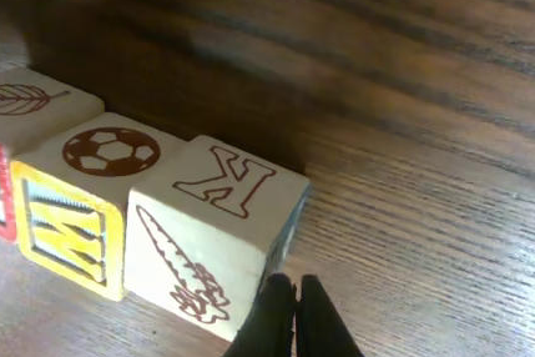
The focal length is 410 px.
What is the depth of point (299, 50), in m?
0.092
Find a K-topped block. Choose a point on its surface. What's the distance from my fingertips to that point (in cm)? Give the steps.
Where the fingertips would meet: pixel (291, 294), depth ≈ 9.5 cm
K-topped block: pixel (223, 177), depth ≈ 9.1 cm
Ahead = object depth - fingertip depth = 9.1 - 9.5 = -0.4 cm
Right of the fingertips ≈ -1.5 cm
Down from the fingertips ≈ -2.8 cm
Total distance = √(ahead² + right² + down²) = √((-0.4)² + (-1.5)² + (-2.8)²) = 3.2 cm
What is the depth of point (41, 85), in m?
0.110
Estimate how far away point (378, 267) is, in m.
0.108
